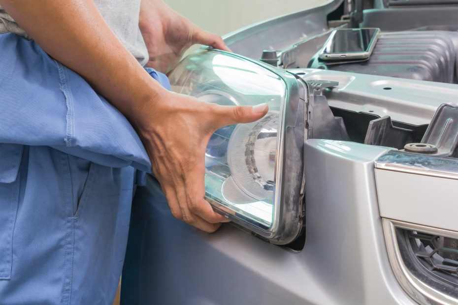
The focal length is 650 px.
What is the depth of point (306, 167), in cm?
92.6
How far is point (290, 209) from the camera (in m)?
0.924
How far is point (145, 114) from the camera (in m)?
1.006
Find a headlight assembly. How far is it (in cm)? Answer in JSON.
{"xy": [252, 147], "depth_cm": 98.8}
